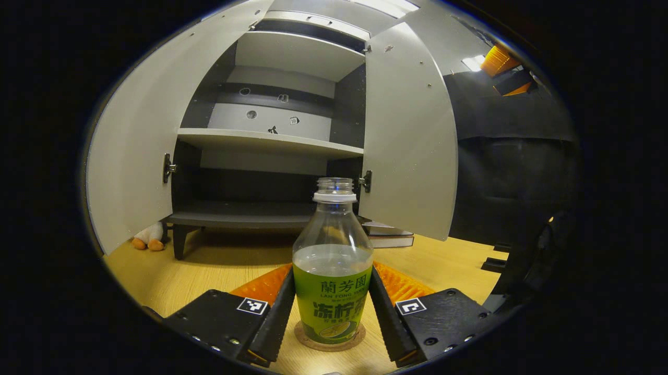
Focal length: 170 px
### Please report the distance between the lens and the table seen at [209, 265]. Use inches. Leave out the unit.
10.4

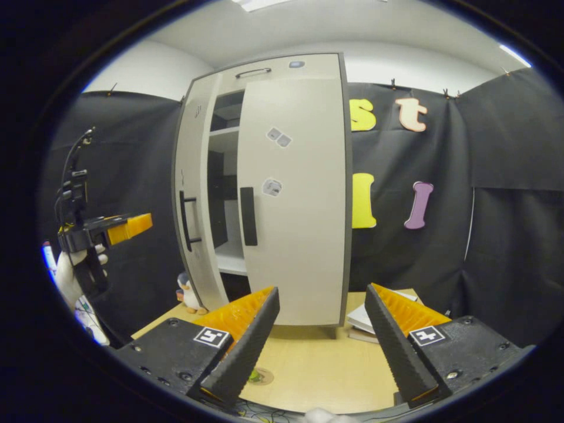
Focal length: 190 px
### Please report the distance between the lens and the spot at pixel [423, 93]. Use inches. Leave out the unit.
25.3

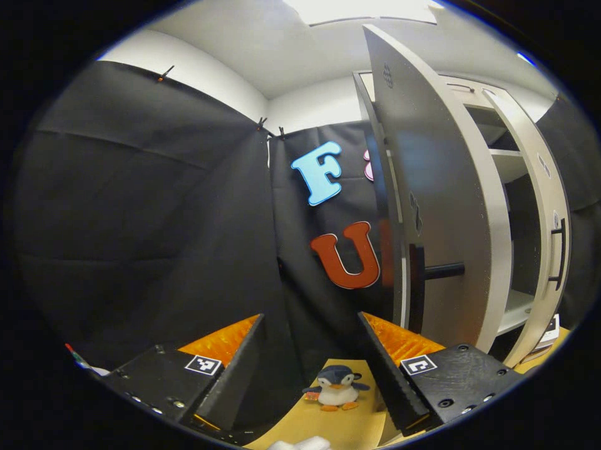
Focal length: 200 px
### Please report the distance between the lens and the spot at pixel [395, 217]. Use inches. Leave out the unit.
11.6

